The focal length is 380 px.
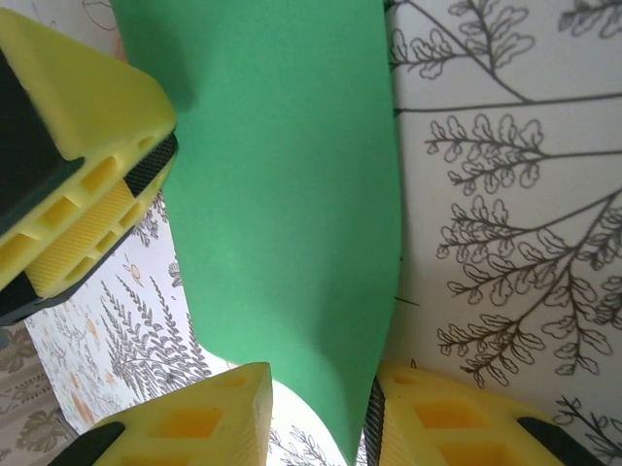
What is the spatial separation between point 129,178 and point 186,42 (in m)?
0.04

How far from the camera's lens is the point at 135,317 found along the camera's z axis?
20.3 centimetres

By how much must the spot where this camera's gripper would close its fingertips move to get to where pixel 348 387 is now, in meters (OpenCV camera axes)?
(0.007, 0.003, 0.001)

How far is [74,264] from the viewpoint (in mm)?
112

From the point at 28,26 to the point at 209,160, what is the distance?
4.9 cm

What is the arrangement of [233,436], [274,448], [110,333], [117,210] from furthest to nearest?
[110,333] > [274,448] > [117,210] > [233,436]

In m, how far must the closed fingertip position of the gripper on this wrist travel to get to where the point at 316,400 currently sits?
0.02

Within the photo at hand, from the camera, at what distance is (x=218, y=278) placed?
0.13 m

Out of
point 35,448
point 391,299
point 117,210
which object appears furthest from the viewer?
point 35,448

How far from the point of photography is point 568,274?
0.198 feet

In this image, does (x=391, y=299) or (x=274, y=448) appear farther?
(x=274, y=448)

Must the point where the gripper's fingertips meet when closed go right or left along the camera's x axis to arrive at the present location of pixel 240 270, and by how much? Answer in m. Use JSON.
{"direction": "left", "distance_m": 0.023}

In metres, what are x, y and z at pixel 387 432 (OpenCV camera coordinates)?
(0.014, 0.037, 0.069)

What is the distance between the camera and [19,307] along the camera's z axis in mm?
106

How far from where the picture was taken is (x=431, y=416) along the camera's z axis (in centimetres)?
7.2

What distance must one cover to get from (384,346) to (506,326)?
0.03 m

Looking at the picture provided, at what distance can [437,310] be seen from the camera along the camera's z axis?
7.8 cm

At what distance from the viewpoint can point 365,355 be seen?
8.8cm

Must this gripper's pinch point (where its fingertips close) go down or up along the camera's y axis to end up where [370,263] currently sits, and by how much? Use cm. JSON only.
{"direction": "up", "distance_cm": 2.9}

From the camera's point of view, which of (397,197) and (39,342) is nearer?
(397,197)

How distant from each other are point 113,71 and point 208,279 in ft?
0.23

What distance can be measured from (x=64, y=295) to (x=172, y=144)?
0.200 ft

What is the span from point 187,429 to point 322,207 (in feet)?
0.17

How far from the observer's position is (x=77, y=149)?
2.85 inches

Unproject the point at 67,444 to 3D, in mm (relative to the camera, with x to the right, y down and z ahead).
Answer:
(-396, 341, 604)

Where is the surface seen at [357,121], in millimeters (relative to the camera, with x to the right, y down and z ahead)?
(9, -22, 75)

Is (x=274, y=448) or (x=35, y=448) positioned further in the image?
(x=35, y=448)
